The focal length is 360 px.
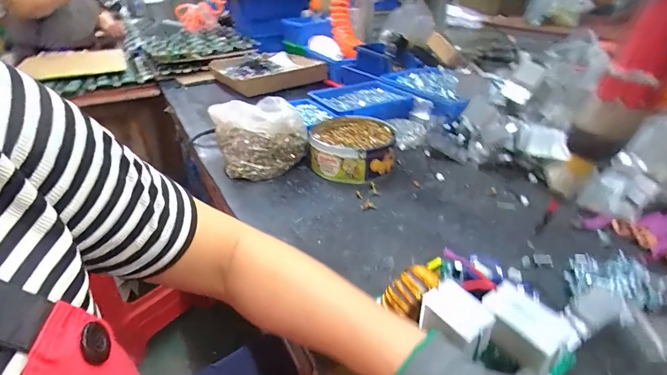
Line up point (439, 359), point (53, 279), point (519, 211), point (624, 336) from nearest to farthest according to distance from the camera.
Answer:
point (53, 279), point (439, 359), point (624, 336), point (519, 211)

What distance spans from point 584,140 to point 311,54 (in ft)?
3.32

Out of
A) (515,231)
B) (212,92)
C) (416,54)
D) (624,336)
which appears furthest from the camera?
(212,92)

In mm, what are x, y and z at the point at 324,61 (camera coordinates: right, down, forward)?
(-26, -366, 1037)

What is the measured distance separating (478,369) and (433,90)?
0.64 meters

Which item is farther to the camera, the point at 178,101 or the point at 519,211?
the point at 178,101

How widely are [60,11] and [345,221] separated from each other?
1.77 m

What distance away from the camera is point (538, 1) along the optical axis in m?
2.07

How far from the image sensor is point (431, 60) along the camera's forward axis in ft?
2.98

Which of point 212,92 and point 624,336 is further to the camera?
point 212,92

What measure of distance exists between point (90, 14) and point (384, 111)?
1.48 meters

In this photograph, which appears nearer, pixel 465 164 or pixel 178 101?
pixel 465 164

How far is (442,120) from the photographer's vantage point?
71.4 cm

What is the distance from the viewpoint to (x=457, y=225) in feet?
1.61

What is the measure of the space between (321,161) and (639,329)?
1.423 ft

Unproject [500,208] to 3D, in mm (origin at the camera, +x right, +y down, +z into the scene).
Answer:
(242, 31, 519)

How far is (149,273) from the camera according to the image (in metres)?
0.29

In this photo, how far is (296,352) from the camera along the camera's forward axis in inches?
15.45

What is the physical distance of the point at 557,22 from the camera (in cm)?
172.2

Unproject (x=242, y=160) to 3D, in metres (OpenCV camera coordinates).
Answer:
(-0.150, -0.045, 0.586)

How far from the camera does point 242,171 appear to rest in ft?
1.94

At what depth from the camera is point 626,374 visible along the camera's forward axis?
319mm

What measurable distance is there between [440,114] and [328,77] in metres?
0.44
